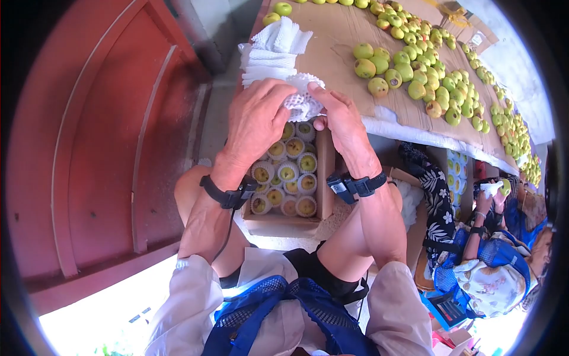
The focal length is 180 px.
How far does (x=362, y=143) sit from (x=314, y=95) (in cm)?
10.7

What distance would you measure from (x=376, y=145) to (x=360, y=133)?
0.650 metres

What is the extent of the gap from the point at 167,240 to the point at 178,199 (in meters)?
0.410

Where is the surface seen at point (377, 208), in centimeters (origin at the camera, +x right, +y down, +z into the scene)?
(16.7, 4.2, 28.8)

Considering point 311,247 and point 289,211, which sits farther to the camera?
point 311,247

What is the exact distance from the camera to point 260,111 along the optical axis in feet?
0.762

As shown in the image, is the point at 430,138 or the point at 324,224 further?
the point at 324,224

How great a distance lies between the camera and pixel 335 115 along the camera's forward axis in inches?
9.68

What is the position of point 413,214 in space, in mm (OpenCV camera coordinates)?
(578, 135, 645)

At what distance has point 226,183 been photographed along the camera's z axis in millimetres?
279

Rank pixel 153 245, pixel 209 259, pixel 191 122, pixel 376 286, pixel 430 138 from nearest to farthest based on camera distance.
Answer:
1. pixel 376 286
2. pixel 209 259
3. pixel 430 138
4. pixel 153 245
5. pixel 191 122

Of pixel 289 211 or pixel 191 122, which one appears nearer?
pixel 289 211

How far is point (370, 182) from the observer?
274mm

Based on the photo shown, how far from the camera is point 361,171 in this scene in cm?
27.5

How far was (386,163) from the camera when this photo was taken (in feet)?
2.342

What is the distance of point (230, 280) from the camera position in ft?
1.329

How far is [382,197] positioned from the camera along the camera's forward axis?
28.0 cm

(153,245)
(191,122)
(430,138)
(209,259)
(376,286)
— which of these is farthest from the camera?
(191,122)

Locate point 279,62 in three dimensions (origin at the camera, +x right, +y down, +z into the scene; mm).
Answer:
(-7, -320, 400)

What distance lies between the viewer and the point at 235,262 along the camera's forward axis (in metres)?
0.410

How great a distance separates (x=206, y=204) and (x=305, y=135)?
1.628 feet

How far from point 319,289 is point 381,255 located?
0.209 m

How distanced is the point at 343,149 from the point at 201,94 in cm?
84.6
